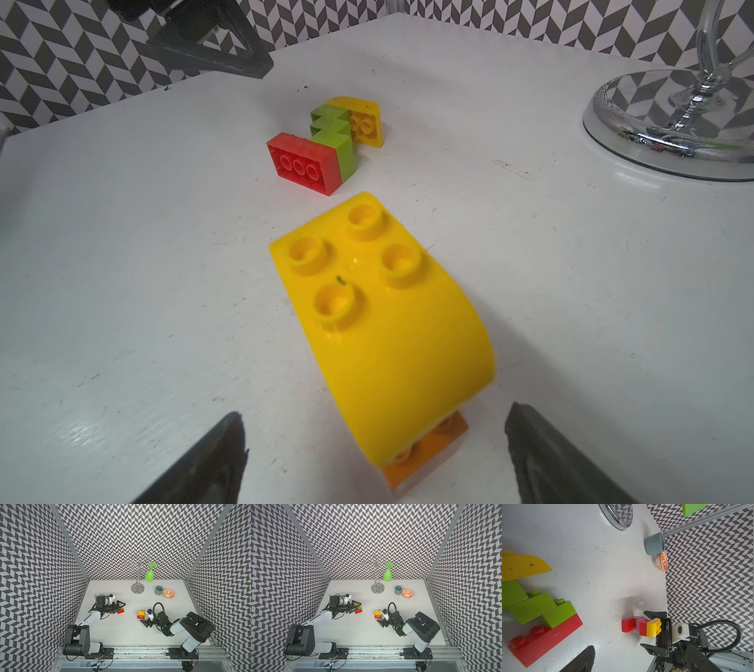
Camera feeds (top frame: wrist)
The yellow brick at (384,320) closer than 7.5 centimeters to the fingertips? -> Yes.
